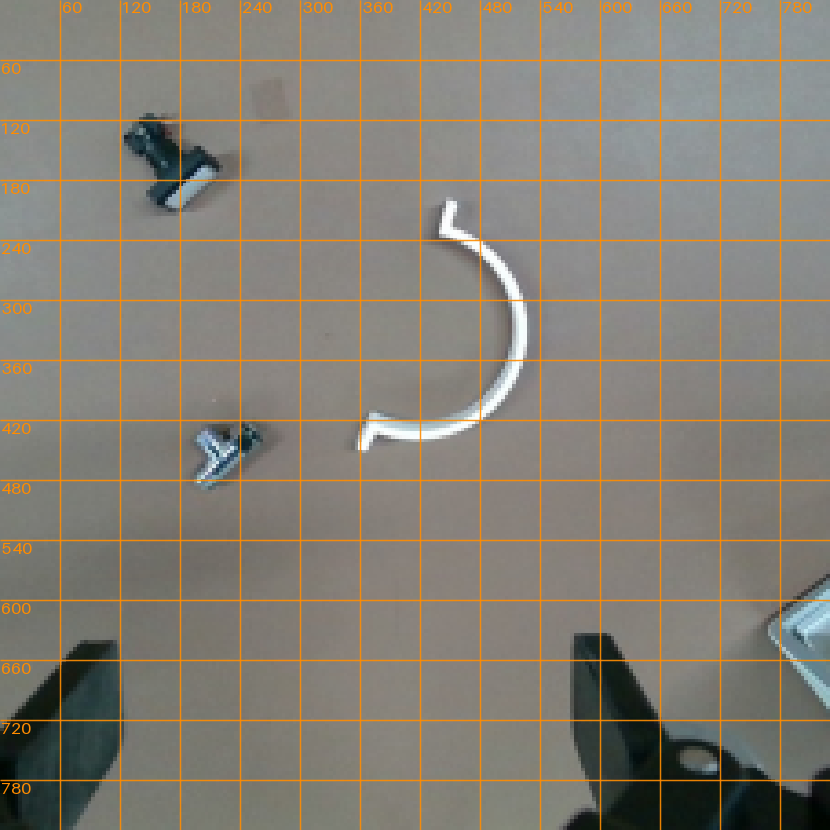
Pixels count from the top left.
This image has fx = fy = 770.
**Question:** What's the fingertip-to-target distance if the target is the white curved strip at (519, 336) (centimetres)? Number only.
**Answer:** 42.2

